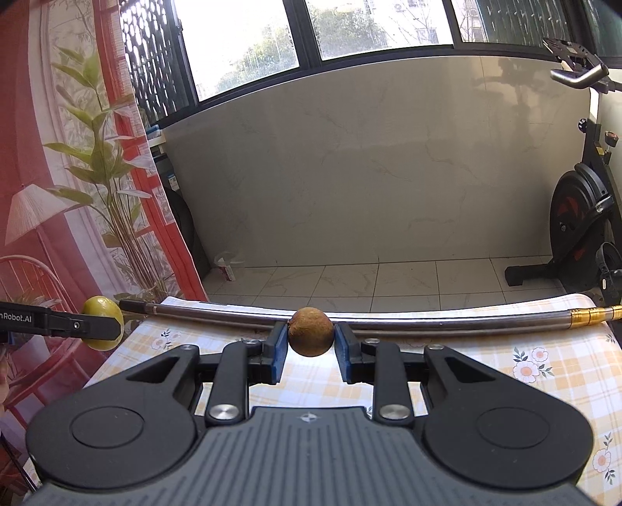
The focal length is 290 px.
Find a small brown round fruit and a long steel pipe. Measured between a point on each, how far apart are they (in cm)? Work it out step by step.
Small brown round fruit: pixel (310, 332), depth ≈ 13.3 cm
Long steel pipe: pixel (163, 310), depth ≈ 58.5 cm
Difference in the image plane ≈ 33.6 cm
Depth difference = 58.5 - 13.3 = 45.2 cm
Distance = √(difference in the image plane² + depth difference²) = √(33.6² + 45.2²) = 56.3 cm
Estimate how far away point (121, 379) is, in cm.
6.1
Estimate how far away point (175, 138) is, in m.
1.477
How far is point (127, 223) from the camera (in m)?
0.831
